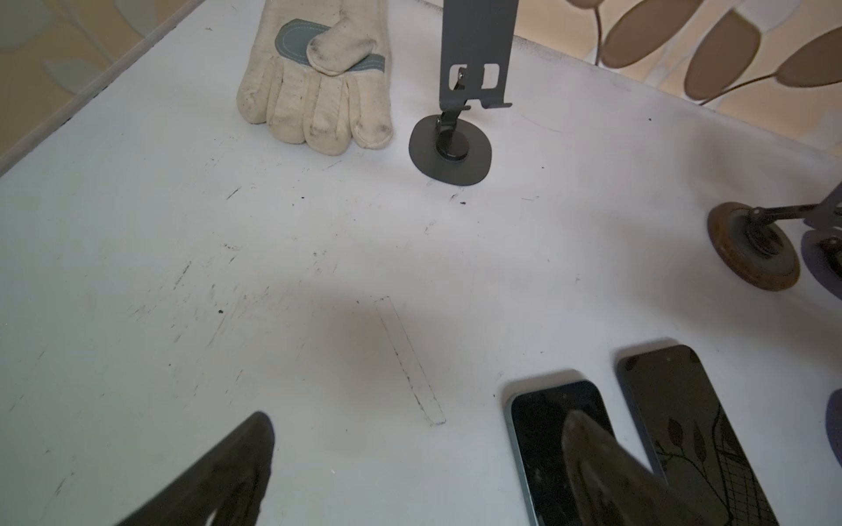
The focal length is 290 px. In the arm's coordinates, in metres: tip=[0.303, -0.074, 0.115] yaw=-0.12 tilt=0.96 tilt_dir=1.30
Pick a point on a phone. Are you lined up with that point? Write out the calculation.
Phone: pixel (536, 411)
Where the gripper would land if lowered vertically: (385, 425)
Gap right in the image ≈ 0.101 m
Gap up in the image ≈ 0.007 m
Image right, in the arm's axes = (cos(yaw), sin(yaw)) = (cos(-0.12), sin(-0.12)) = (0.993, -0.120)
Image up, in the arm's axes = (-sin(yaw), cos(yaw)) = (0.120, 0.993)
Move = gap right · image right + gap up · image up = 0.101 · (0.993, -0.120) + 0.007 · (0.120, 0.993) = (0.101, -0.005) m
Goal = tip + move = (0.303, -0.074) + (0.101, -0.005) = (0.404, -0.079) m
Distance to move = √(0.101² + (-0.005)²) = 0.101 m
Lined up (within 0.02 m)? 0.101 ≥ 0.02, so no
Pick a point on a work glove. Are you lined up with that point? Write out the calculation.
Work glove: pixel (314, 86)
Where the gripper would land if lowered vertically: (385, 425)
Gap right in the image ≈ -0.080 m
Gap up in the image ≈ 0.258 m
Image right, in the arm's axes = (cos(yaw), sin(yaw)) = (cos(-0.12), sin(-0.12)) = (0.993, -0.120)
Image up, in the arm's axes = (-sin(yaw), cos(yaw)) = (0.120, 0.993)
Move = gap right · image right + gap up · image up = -0.080 · (0.993, -0.120) + 0.258 · (0.120, 0.993) = (-0.048, 0.266) m
Goal = tip + move = (0.303, -0.074) + (-0.048, 0.266) = (0.255, 0.192) m
Distance to move = √((-0.048)² + 0.266²) = 0.270 m
Lined up (within 0.02 m)? 0.270 ≥ 0.02, so no
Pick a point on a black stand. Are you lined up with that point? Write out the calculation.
Black stand: pixel (448, 145)
Where the gripper would land if lowered vertically: (385, 425)
Gap right in the image ≈ 0.048 m
Gap up in the image ≈ 0.223 m
Image right, in the arm's axes = (cos(yaw), sin(yaw)) = (cos(-0.12), sin(-0.12)) = (0.993, -0.120)
Image up, in the arm's axes = (-sin(yaw), cos(yaw)) = (0.120, 0.993)
Move = gap right · image right + gap up · image up = 0.048 · (0.993, -0.120) + 0.223 · (0.120, 0.993) = (0.074, 0.216) m
Goal = tip + move = (0.303, -0.074) + (0.074, 0.216) = (0.377, 0.142) m
Distance to move = √(0.074² + 0.216²) = 0.228 m
Lined up (within 0.02 m)? 0.228 ≥ 0.02, so no
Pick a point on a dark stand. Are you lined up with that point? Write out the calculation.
Dark stand: pixel (752, 245)
Where the gripper would land if lowered vertically: (385, 425)
Gap right in the image ≈ 0.352 m
Gap up in the image ≈ 0.146 m
Image right, in the arm's axes = (cos(yaw), sin(yaw)) = (cos(-0.12), sin(-0.12)) = (0.993, -0.120)
Image up, in the arm's axes = (-sin(yaw), cos(yaw)) = (0.120, 0.993)
Move = gap right · image right + gap up · image up = 0.352 · (0.993, -0.120) + 0.146 · (0.120, 0.993) = (0.367, 0.103) m
Goal = tip + move = (0.303, -0.074) + (0.367, 0.103) = (0.670, 0.029) m
Distance to move = √(0.367² + 0.103²) = 0.381 m
Lined up (within 0.02 m)? 0.381 ≥ 0.02, so no
